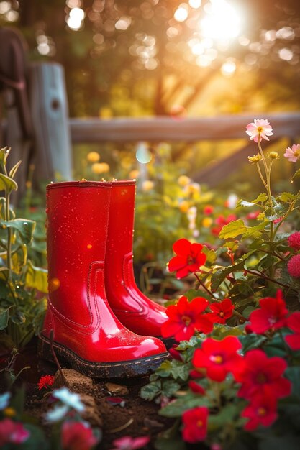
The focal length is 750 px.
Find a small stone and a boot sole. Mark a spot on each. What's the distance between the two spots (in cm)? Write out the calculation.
Small stone: at (73, 381), depth ≈ 101.5 cm
Boot sole: at (101, 367), depth ≈ 104.1 cm
Gap in the image plane ≈ 3.9 cm
Depth gap = 104.1 − 101.5 = 2.6 cm
Straight-line distance = √(gap in the image plane² + depth gap²) = √(3.9² + 2.6²) = 4.7 cm
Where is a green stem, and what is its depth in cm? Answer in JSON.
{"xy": [8, 237], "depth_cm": 113.6}
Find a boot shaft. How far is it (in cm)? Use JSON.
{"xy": [76, 246], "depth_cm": 109.6}
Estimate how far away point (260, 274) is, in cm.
103.5
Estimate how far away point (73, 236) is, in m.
1.097
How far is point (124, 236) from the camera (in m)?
1.206
